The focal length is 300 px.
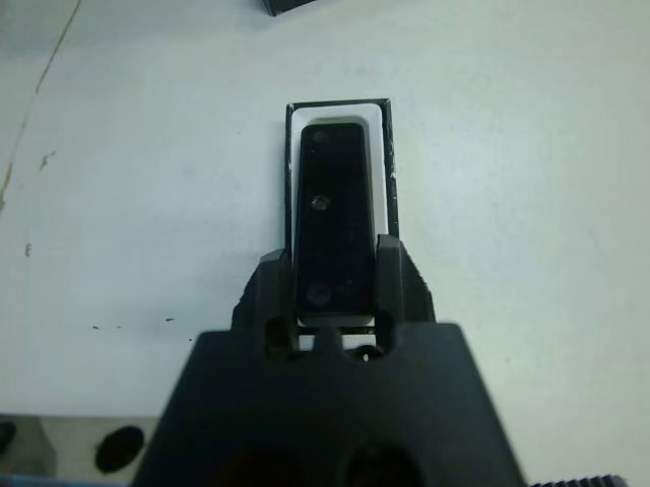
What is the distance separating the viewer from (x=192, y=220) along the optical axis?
158 millimetres

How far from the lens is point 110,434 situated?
0.140 m

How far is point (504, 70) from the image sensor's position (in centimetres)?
17.2

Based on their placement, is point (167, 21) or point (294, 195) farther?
point (167, 21)

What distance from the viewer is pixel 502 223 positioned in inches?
6.17

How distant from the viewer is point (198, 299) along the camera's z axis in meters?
0.152

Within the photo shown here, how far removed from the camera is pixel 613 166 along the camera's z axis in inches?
6.35

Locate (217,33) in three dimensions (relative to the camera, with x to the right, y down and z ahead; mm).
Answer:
(-70, -135, 178)

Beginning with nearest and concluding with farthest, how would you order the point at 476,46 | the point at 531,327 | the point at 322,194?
the point at 322,194, the point at 531,327, the point at 476,46

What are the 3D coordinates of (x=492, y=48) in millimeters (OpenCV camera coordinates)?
(92, -125, 175)

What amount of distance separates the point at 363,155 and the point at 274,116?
69 mm

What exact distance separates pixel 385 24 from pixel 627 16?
0.518ft

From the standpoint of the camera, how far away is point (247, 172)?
0.163m

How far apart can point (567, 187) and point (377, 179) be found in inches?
4.23

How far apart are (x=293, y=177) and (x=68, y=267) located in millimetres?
128

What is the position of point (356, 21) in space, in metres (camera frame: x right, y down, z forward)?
(0.013, -0.143, 0.179)

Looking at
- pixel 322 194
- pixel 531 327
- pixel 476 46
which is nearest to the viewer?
pixel 322 194

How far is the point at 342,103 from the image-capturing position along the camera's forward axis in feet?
0.471

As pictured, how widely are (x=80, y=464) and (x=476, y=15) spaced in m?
0.322

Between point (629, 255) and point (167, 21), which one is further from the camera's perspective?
point (167, 21)

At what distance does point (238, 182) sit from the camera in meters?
0.162

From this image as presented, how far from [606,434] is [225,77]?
0.891ft
